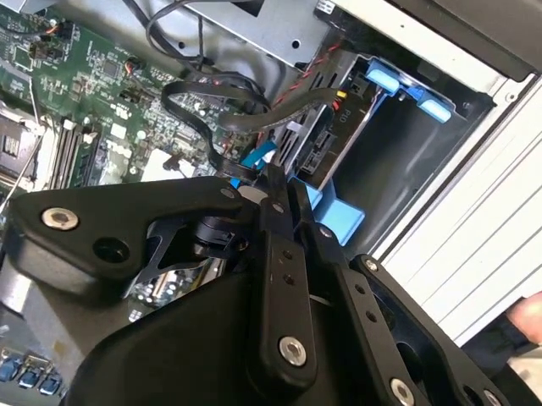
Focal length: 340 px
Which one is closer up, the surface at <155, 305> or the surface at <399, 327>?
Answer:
the surface at <399, 327>
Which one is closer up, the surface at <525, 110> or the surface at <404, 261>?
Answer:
the surface at <525, 110>
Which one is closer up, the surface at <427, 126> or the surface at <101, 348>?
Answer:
the surface at <101, 348>
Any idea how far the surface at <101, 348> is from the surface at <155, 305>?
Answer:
15.6 in
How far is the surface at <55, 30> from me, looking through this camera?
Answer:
11.3 in
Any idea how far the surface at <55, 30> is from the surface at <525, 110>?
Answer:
16.8 in
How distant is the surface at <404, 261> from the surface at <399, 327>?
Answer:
12.5 in
